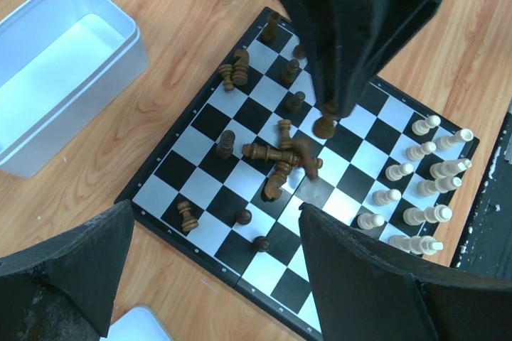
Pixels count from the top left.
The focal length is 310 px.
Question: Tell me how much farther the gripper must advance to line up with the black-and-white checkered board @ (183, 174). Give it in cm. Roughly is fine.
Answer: 11 cm ahead.

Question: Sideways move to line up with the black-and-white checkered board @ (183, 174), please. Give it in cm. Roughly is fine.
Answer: For the black-and-white checkered board @ (183, 174): 3 cm left.

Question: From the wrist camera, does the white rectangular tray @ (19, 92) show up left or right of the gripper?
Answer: Left.

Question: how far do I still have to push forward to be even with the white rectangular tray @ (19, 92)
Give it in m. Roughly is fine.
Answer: Roughly 0.20 m ahead of the tips.

